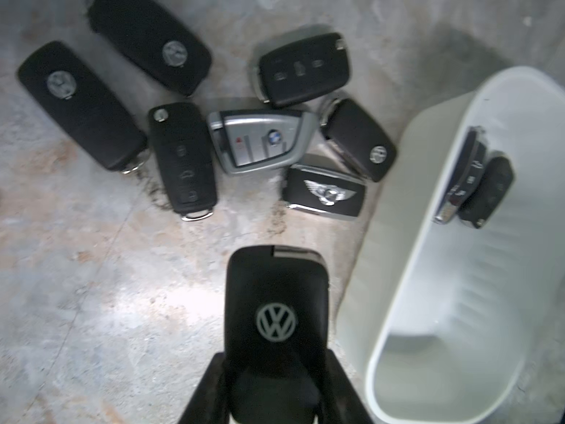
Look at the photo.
<question>Does moving the car key at 56,78 to the image centre require decreasing its x-coordinate? Answer in JSON.</question>
<answer>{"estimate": "no"}</answer>
<question>To push the car key at 56,78 closer to the flip fob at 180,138, which way in the camera image should the gripper shove it, right or left? Answer in JSON.</question>
<answer>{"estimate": "right"}</answer>
<question>Suppose a half-photo thumbnail must include the flip fob. Which half, left or right, should it show? Answer in JSON.</question>
<answer>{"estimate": "left"}</answer>
